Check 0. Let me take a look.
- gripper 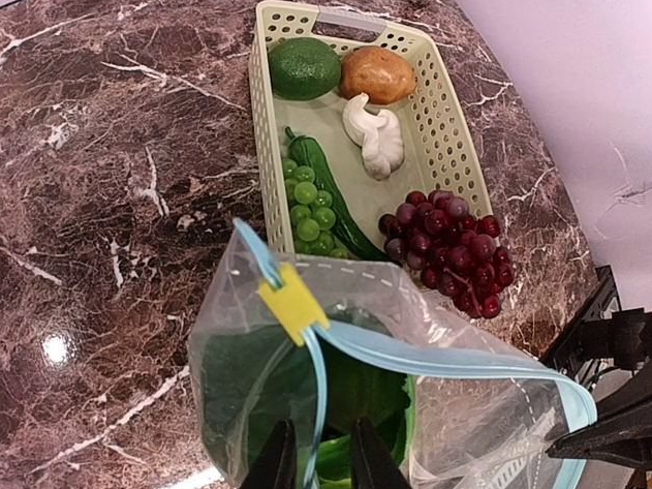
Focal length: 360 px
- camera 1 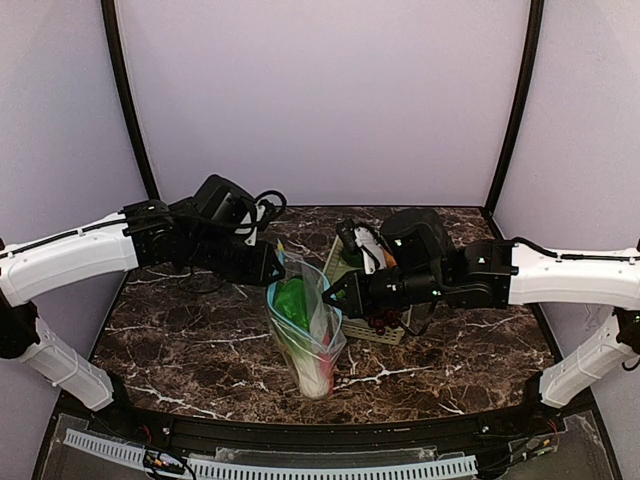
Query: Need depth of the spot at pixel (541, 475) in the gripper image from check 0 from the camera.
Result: About 12 centimetres.
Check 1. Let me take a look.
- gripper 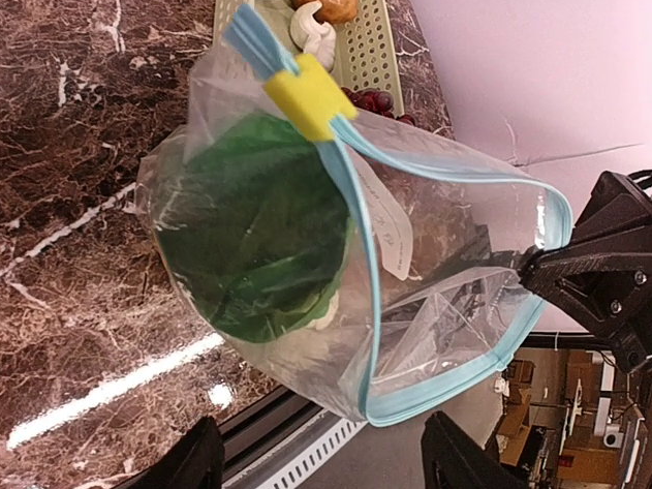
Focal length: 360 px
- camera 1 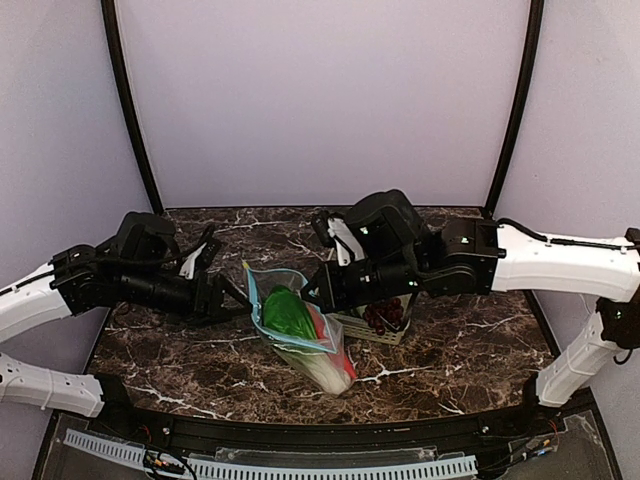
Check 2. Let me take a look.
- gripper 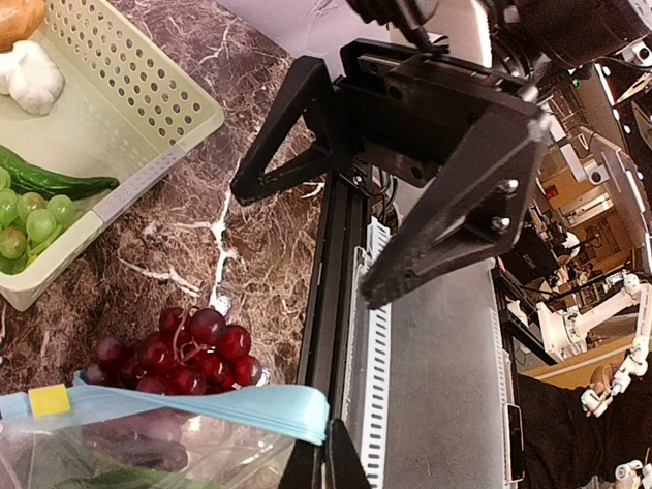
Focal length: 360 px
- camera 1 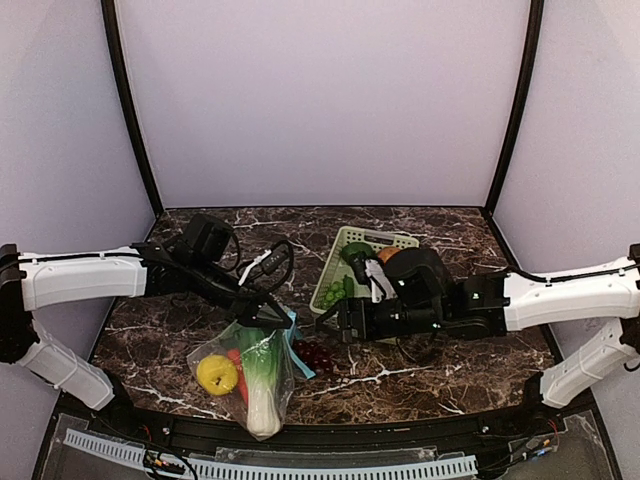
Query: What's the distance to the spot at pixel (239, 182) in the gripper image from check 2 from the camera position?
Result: About 16 centimetres.
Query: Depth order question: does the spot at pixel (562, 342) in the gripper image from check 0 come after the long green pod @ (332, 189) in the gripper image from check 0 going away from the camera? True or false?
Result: True.
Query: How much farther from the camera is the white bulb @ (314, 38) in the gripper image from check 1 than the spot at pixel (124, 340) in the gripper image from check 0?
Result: 10 centimetres.
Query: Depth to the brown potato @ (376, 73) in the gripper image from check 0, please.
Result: About 34 centimetres.
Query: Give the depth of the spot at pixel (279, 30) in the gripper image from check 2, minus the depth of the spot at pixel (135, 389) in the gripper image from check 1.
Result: 36 centimetres.
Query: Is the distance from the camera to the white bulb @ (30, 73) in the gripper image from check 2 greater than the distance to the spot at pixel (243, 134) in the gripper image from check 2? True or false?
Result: False.
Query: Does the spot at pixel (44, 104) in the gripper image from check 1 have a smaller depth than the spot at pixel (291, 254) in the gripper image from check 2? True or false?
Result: True.
